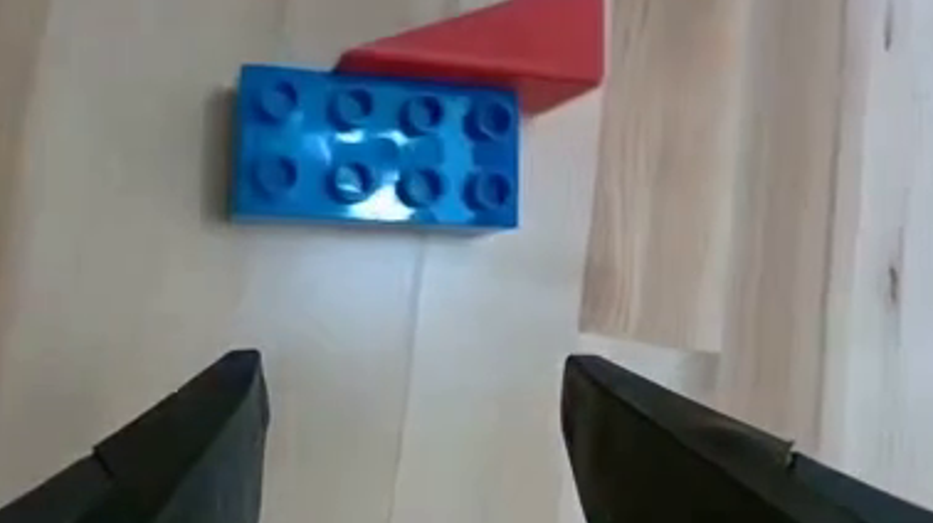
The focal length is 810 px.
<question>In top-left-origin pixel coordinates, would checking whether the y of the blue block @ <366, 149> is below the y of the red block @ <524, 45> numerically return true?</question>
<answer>no</answer>
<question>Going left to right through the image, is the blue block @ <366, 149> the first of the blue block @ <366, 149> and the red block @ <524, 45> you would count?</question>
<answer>yes</answer>
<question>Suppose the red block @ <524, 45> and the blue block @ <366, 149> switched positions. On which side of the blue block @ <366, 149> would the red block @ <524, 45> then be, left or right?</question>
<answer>left</answer>
